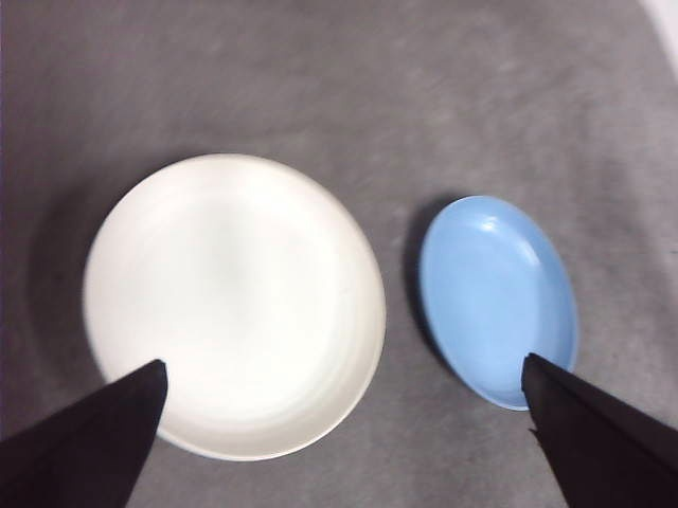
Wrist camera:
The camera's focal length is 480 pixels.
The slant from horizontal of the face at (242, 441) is 56 degrees.
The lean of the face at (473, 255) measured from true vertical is 87 degrees.
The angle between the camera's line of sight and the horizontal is 55 degrees.
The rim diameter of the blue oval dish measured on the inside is 0.188 m.
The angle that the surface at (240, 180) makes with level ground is 53 degrees.
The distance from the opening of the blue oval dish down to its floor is 0.020 m.
